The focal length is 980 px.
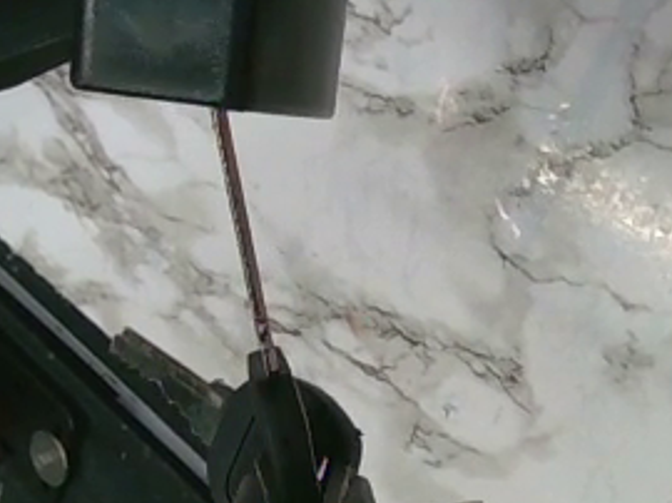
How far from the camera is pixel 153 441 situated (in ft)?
1.513

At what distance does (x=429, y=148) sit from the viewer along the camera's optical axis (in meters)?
0.329

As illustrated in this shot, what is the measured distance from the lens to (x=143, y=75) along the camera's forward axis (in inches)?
4.08

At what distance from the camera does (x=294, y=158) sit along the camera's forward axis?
0.368 m

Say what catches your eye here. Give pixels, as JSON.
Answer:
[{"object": "slim metal key", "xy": [245, 232]}]

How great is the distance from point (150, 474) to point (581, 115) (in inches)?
10.79

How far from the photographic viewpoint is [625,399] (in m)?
0.298

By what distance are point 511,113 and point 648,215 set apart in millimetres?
54

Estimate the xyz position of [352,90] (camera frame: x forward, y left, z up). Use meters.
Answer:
(0.345, -0.006, 0.055)

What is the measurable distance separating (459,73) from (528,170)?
0.039m

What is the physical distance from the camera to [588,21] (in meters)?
0.288

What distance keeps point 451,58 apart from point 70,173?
8.30 inches

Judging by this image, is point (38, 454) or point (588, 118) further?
point (38, 454)

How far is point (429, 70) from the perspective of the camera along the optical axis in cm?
32.5

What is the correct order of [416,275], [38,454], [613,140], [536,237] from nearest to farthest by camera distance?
[613,140]
[536,237]
[416,275]
[38,454]

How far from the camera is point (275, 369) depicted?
0.155 meters

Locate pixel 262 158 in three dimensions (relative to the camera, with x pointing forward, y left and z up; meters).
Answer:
(0.378, 0.028, 0.035)

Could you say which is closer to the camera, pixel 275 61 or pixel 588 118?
pixel 275 61
